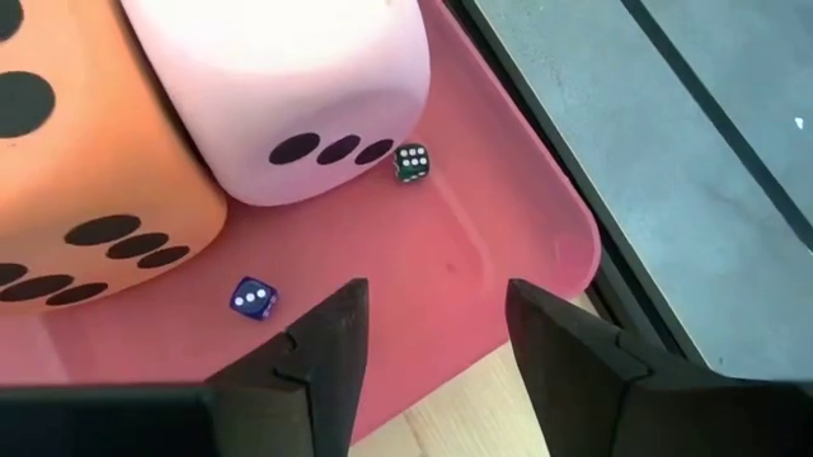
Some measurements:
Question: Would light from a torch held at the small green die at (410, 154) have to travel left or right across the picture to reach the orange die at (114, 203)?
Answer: Left

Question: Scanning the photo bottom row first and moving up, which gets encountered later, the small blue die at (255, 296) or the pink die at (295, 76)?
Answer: The pink die

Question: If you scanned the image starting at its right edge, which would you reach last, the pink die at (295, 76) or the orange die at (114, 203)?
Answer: The orange die

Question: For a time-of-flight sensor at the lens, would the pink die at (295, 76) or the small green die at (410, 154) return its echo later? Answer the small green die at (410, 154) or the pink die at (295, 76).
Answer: The small green die

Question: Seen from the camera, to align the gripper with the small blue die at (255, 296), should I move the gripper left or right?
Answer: Left

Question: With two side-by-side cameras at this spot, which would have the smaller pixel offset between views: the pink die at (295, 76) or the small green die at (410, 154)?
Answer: The small green die

